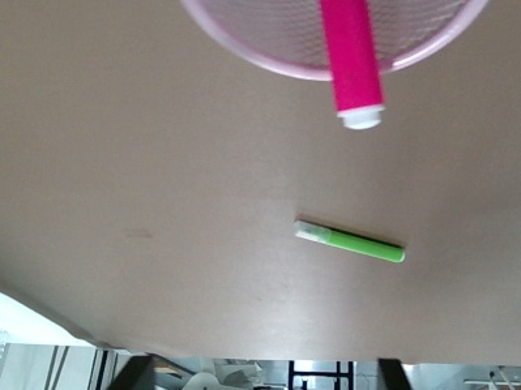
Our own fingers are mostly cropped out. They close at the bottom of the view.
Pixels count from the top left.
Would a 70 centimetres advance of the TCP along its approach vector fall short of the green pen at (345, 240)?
no
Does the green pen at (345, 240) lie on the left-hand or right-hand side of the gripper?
That's right.
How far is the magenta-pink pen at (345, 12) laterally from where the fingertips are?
Probably 23 millimetres to the right.
